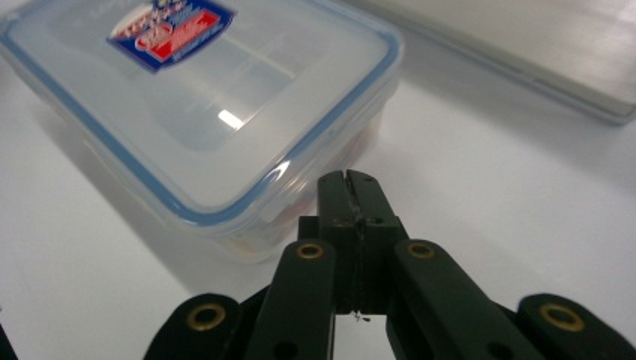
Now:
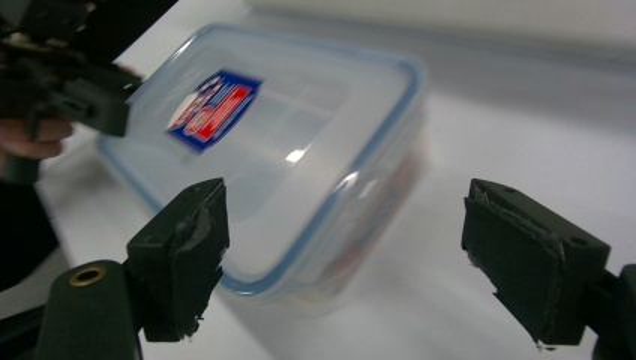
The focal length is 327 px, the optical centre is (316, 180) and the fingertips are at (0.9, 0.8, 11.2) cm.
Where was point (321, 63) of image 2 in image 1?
[301, 12]
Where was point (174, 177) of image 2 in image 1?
[115, 93]
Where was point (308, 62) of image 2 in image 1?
[287, 7]
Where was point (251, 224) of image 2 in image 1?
[207, 156]
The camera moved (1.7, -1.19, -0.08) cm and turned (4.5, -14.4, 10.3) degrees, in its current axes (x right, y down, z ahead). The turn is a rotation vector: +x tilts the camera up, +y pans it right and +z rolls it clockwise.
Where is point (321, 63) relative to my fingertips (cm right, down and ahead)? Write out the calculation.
Match in image 1: (301, 12)
Lens distortion: small
Corrected for the turn = (301, 12) rotated by (-4.5, 14.4, -10.3) degrees = (356, 40)
Parallax in x = 356 - 321 = 35 px
Pixels from centre = 356 - 316 = 40 px
Depth = (focal length · move right - pixels from centre · move ahead) / parallax = (327 · 1.7 - 40 · (-0.08)) / 35 = (555.9 - (-3.2)) / 35 = 559.1 / 35 = 16.0 cm
Right of the camera = (x - centre x) · depth / focal length = (321 - 316) · 16.0 / 327 = 0.2 cm
Down from the camera = (y - centre y) · depth / focal length = (63 - 180) · 16.0 / 327 = -5.7 cm
From the fingertips = (right, down, depth) - fingertips = (0.2, -5.7, 16.0) - (0.9, 0.8, 11.2) = (-0.7, -6.5, 4.8) cm
Between the fingers? no
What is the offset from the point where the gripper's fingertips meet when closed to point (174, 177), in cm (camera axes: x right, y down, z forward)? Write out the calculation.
Match in image 1: (115, 93)
Lens distortion: small
Corrected for the turn = (115, 93) rotated by (-4.5, 14.4, -10.3) degrees = (208, 154)
Parallax in x = 208 - 174 = 34 px
Pixels from centre = 208 - 316 = -108 px
Depth = (focal length · move right - pixels from centre · move ahead) / parallax = (327 · 1.7 - (-108) · (-0.08)) / 34 = (555.9 - 8.64) / 34 = 547.26 / 34 = 16.1 cm
Right of the camera = (x - centre x) · depth / focal length = (174 - 316) · 16.1 / 327 = -7.0 cm
Down from the camera = (y - centre y) · depth / focal length = (177 - 180) · 16.1 / 327 = -0.1 cm
From the fingertips = (right, down, depth) - fingertips = (-7.0, -0.1, 16.1) - (0.9, 0.8, 11.2) = (-7.9, -0.9, 4.9) cm
Between the fingers? no
